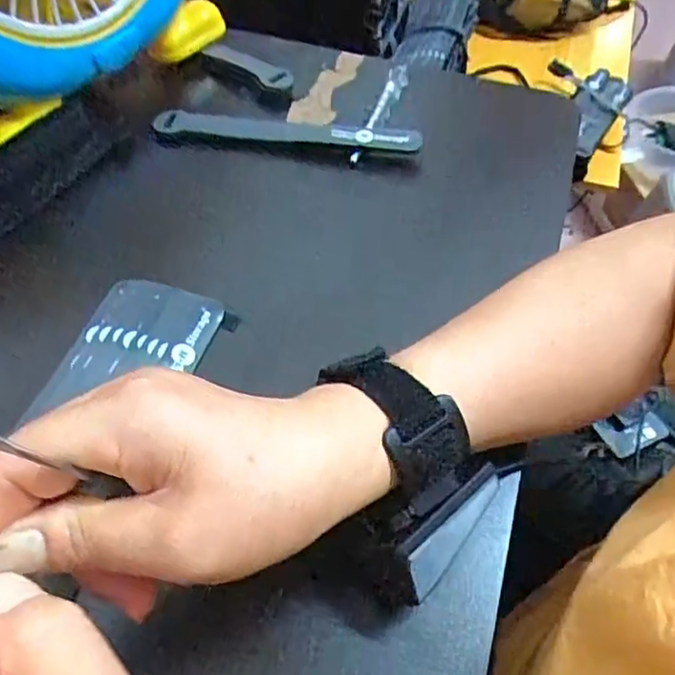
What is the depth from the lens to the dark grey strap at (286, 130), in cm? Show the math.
Opposite edges: (151, 123), (422, 140)
Actual span parallel to the image plane ~ 20.2 cm
Span in pixels = sqrt((422 - 151)**2 + (140 - 123)**2) = 272 px
Focal length ~ 630 px
Depth = focal length * actual span / span in pixels = 630 * 20.2 / 272 = 46.8 cm
